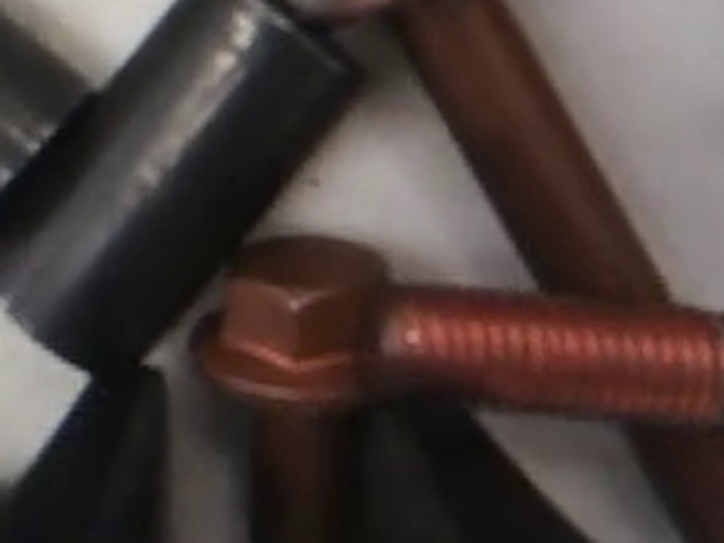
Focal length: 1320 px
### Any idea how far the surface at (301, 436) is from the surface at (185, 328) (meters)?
0.016 meters

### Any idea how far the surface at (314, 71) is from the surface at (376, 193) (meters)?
0.020 meters

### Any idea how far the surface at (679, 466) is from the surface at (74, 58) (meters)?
0.063 meters

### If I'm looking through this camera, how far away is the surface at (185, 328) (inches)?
4.8 inches

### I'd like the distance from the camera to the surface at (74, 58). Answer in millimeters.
116 millimeters

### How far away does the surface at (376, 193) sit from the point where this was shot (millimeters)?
120 millimeters

